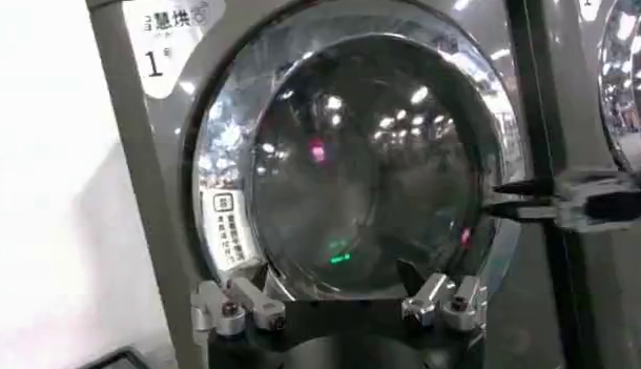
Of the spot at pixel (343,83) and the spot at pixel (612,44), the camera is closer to the spot at pixel (343,83).
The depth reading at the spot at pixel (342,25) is 19.3 inches.
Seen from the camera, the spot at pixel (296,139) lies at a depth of 20.3 inches.
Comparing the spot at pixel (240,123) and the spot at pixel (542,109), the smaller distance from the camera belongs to the spot at pixel (240,123).
